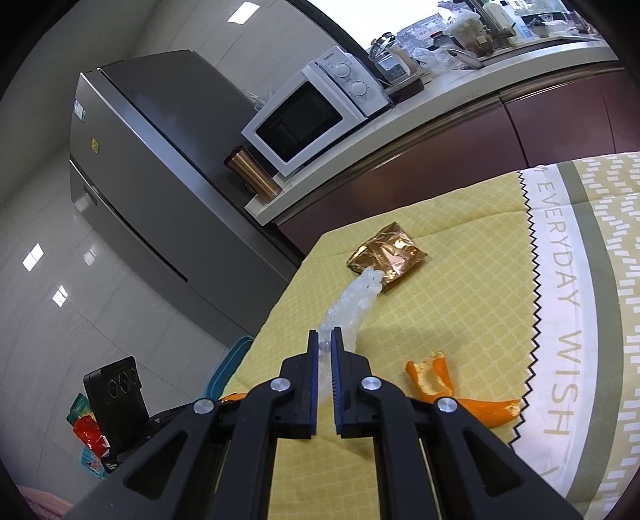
From the viewpoint of this photo, pixel (x=473, y=108) is 0.35 m away.
From where the picture was taken, pixel (x=135, y=260) is about 1.05 m away.
Pixel (x=273, y=350) and pixel (x=464, y=373) sit about 0.24 m from each other.
Pixel (x=325, y=101) lies at roughly 0.59 m from the camera.
The distance separating pixel (x=286, y=216) and pixel (x=325, y=101) is roughly 0.38 m.
